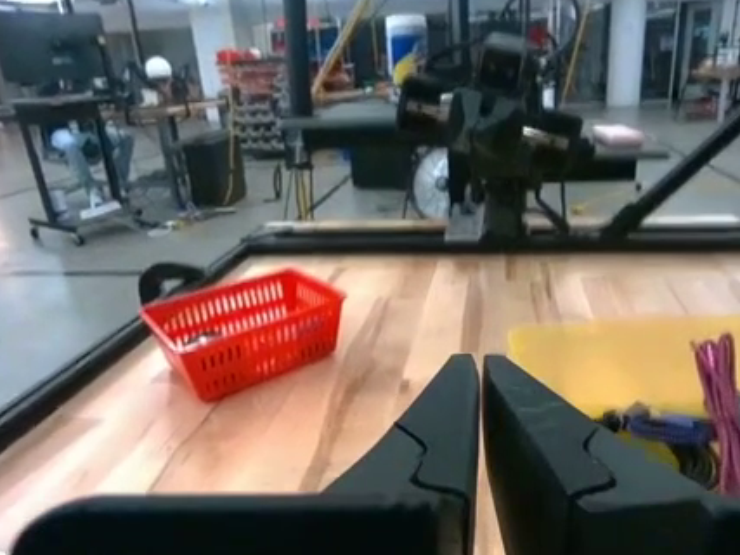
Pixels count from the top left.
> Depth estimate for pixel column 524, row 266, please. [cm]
Estimated at 54.2 centimetres.
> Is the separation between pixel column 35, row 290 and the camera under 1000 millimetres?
no
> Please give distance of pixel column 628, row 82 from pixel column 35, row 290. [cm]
That's roughly 334.9 centimetres.
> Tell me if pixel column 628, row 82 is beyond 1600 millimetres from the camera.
yes
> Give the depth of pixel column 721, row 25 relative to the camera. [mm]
Depth: 3180 millimetres.
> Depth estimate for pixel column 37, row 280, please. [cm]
Its depth is about 272.5 centimetres.
